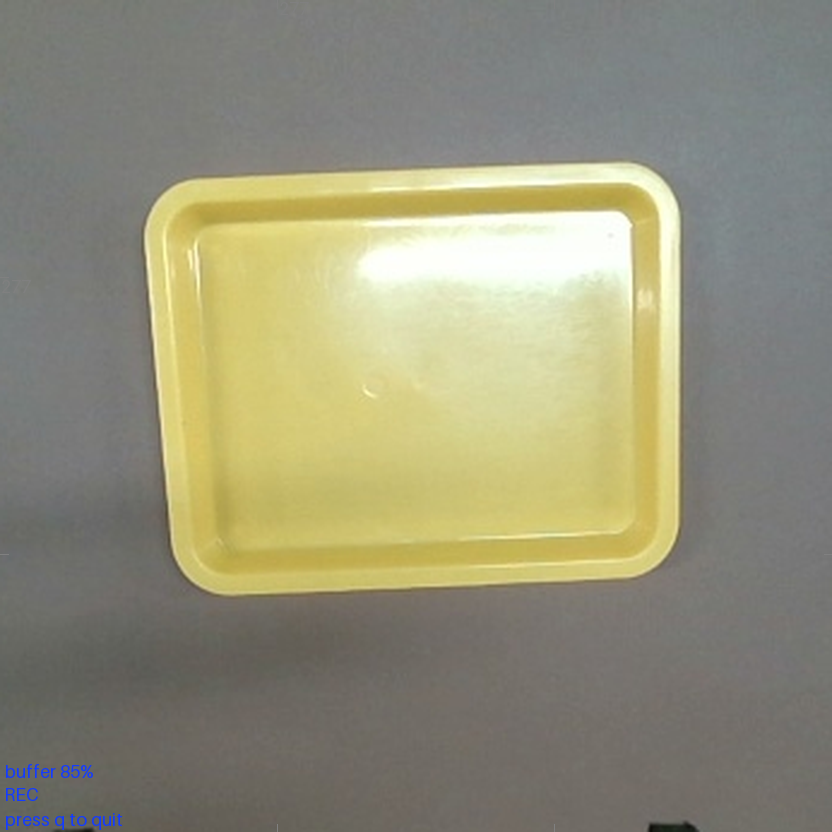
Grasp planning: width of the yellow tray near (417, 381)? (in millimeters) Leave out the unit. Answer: 333
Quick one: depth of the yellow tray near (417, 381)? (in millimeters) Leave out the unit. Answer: 618
